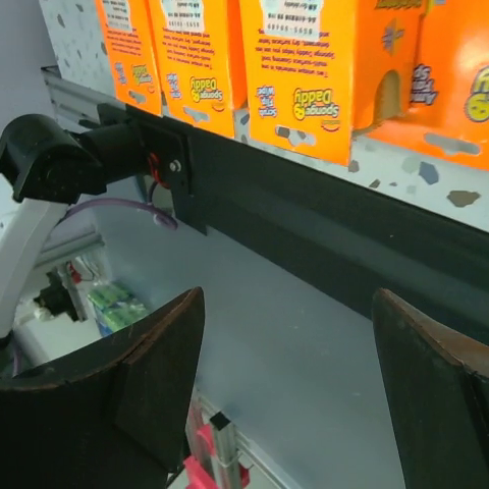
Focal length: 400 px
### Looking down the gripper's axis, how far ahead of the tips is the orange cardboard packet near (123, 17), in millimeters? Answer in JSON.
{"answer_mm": 194}

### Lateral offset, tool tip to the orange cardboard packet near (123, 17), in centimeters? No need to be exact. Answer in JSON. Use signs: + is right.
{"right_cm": -11}

